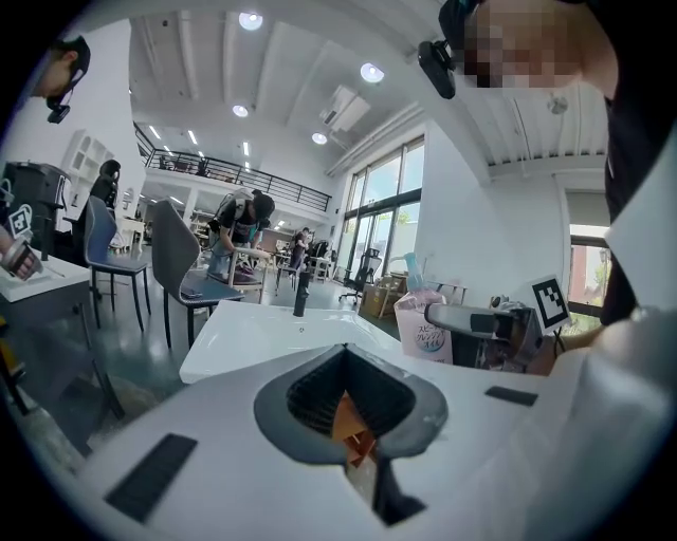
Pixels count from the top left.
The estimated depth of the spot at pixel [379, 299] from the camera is 243 cm.
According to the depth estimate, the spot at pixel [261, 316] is 51 cm from the camera.
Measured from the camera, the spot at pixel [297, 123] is 442 cm away.
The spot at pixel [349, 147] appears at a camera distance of 482 cm.
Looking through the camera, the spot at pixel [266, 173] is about 499 cm away.
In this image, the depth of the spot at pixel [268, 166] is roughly 500 cm.
